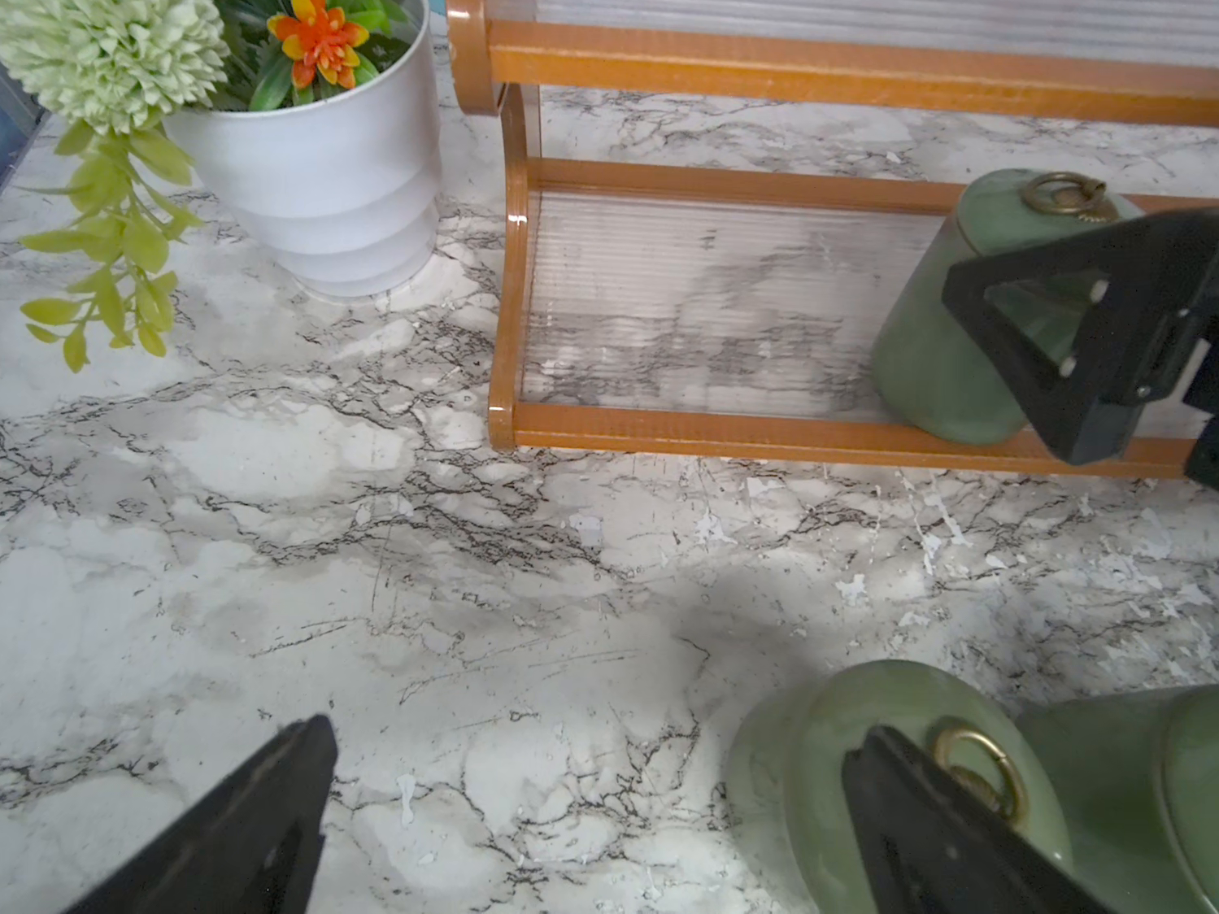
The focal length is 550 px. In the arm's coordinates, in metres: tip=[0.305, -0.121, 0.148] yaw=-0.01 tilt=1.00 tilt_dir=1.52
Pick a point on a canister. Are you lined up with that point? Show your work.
Canister: at (937, 335)
Going straight down, the gripper lands at: (561, 763)
Error right in the image ≈ 0.154 m
Error up in the image ≈ 0.148 m
Image right, in the arm's axes = (cos(yaw), sin(yaw)) = (cos(-0.01), sin(-0.01)) = (1.000, -0.010)
Image up, in the arm's axes = (-sin(yaw), cos(yaw)) = (0.010, 1.000)
Move = error right * image right + error up * image up = 0.154 * (1.000, -0.010) + 0.148 * (0.010, 1.000) = (0.155, 0.146) m
New position = tip + move = (0.305, -0.121) + (0.155, 0.146) = (0.460, 0.025) m
Length of the move = sqrt(0.155^2 + 0.146^2) = 0.213 m
Lined up (within 0.02 m)? 0.213 >= 0.02, so no
